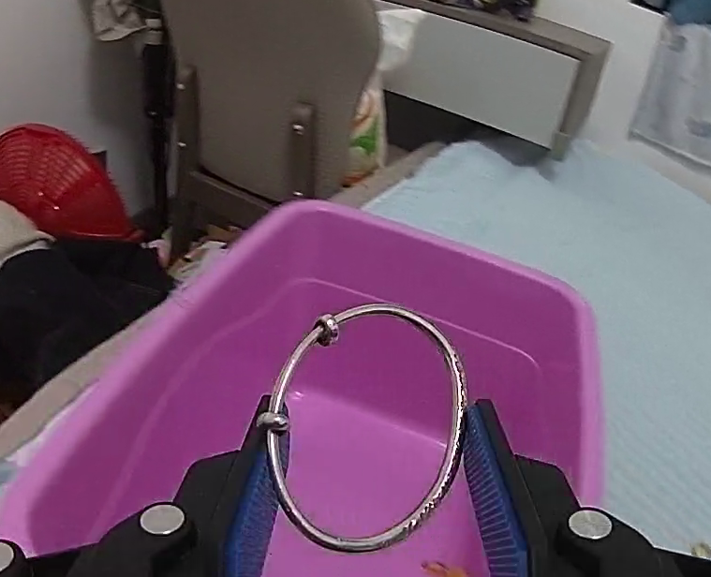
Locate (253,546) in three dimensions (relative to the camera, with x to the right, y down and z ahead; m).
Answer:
(-0.018, 0.044, 0.090)

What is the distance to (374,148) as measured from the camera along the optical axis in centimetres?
102.7

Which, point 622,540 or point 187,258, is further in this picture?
point 187,258

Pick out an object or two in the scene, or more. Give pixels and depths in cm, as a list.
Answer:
- purple bin (574,392): 34.1 cm

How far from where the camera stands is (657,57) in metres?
1.156

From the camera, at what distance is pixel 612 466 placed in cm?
51.1

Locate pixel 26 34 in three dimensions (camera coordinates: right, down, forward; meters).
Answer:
(-0.697, -0.524, 0.975)

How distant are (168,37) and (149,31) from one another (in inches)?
1.76

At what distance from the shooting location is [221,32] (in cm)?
85.6

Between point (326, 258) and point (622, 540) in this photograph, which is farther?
point (326, 258)

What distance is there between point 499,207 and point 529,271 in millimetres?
511

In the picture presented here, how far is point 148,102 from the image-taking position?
1.151 metres

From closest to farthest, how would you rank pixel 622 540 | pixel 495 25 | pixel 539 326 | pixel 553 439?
pixel 622 540, pixel 553 439, pixel 539 326, pixel 495 25

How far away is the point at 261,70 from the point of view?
2.855 feet

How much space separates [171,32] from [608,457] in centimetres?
96.4

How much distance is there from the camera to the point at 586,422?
0.998ft

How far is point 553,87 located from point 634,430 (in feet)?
2.134

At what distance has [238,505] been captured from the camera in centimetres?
9.1
